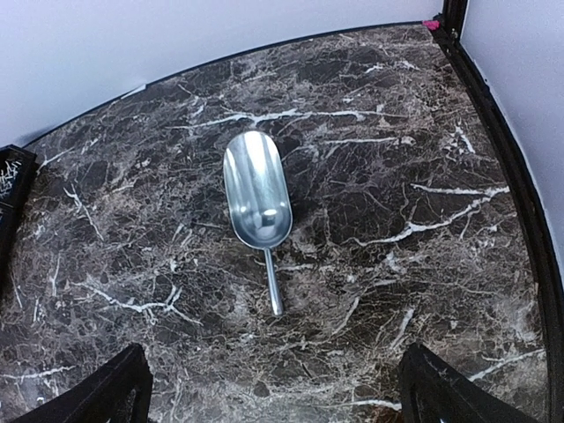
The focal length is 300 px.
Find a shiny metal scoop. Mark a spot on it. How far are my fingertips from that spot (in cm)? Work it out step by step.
Where the fingertips would meet: pixel (274, 364), depth ≈ 9.4 cm
Shiny metal scoop: pixel (253, 174), depth ≈ 28.0 cm
Ahead = object depth - fingertip depth = 28.0 - 9.4 = 18.6 cm
Right of the fingertips ≈ -1.9 cm
Down from the fingertips ≈ -8.7 cm
Straight-line distance = √(ahead² + right² + down²) = √(18.6² + (-1.9)² + (-8.7)²) = 20.6 cm
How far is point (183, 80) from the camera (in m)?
0.450
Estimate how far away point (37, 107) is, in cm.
49.7
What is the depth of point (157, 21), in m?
0.388
